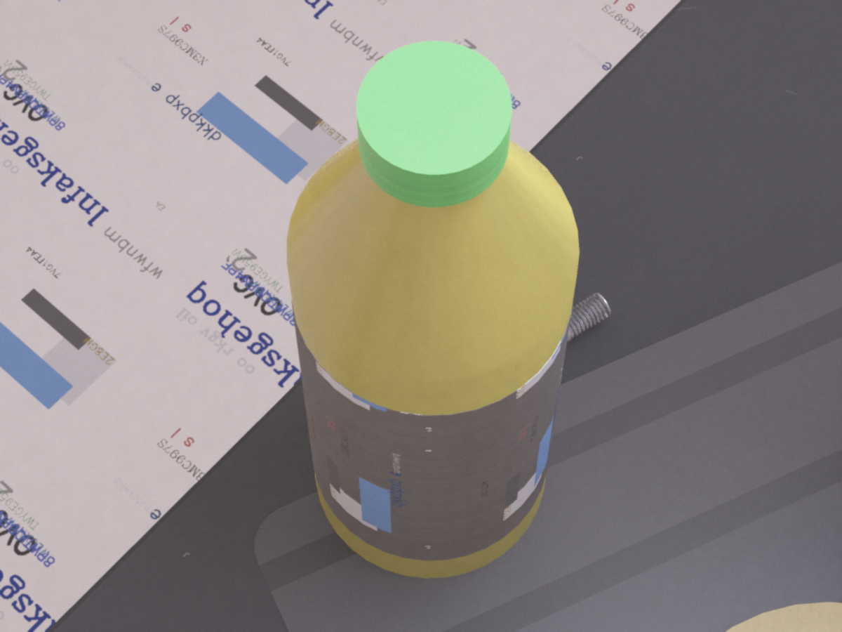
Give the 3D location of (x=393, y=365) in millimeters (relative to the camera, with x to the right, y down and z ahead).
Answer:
(-6, 10, 429)

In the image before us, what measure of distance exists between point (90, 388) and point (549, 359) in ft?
3.574

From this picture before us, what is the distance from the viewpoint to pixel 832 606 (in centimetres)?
52.2

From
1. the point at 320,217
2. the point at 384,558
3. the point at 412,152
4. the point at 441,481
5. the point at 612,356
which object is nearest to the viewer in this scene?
the point at 412,152

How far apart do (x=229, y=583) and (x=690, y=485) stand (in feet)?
0.426

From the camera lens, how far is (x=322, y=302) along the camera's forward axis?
1.414ft

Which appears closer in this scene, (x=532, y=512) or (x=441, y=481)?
(x=441, y=481)

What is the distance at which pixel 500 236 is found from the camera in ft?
1.357

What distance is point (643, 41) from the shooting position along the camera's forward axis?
62.6 centimetres

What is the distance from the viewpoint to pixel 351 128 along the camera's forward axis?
1603 millimetres

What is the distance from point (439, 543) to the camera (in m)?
0.525

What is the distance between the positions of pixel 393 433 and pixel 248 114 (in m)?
1.170

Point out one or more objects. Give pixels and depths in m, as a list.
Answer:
- bottle (431,317): 0.420 m

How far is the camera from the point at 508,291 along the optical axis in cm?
42.2

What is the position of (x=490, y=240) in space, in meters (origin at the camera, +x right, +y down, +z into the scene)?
(0.014, -0.015, 0.412)

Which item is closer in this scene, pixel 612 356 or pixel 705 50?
pixel 612 356

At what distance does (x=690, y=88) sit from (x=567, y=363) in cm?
10.0

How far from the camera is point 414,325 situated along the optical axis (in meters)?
0.421
